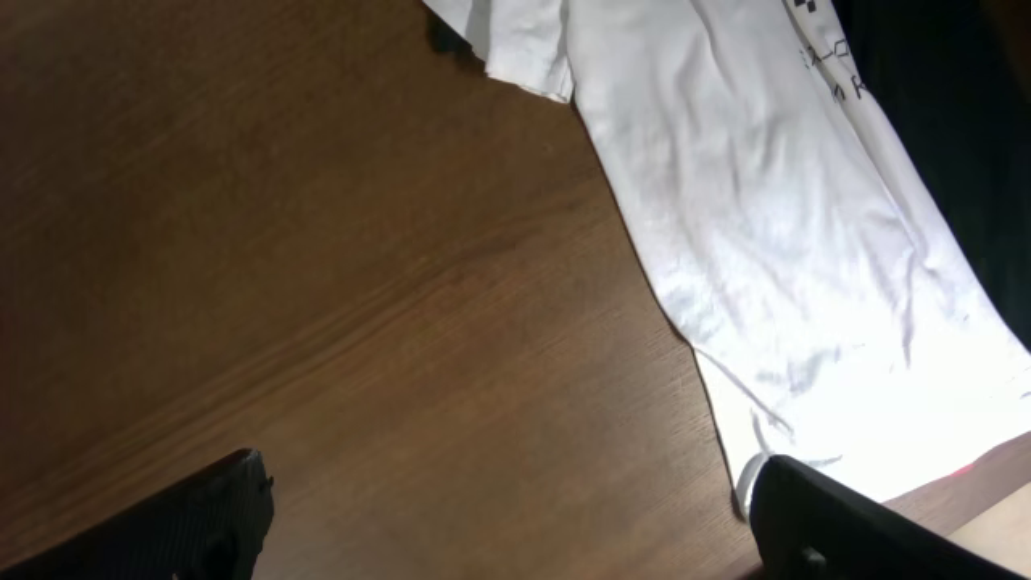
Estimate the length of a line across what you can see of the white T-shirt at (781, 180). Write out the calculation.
Physical size ≈ 19.5 cm
Endpoints: (644, 267), (883, 117)
Size in pixels = sqrt((883 - 644)^2 + (267 - 117)^2) = 282 px
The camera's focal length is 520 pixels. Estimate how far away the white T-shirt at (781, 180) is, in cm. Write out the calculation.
Depth = focal length * physical size / size in pixels = 520 * 19.5 / 282 = 36.0 cm
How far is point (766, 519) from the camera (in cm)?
9.1
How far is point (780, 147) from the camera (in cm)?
35.5
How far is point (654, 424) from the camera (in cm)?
38.1
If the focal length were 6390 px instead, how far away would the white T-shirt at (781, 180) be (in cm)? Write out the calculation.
Depth = focal length * physical size / size in pixels = 6390 * 19.5 / 282 = 441.9 cm
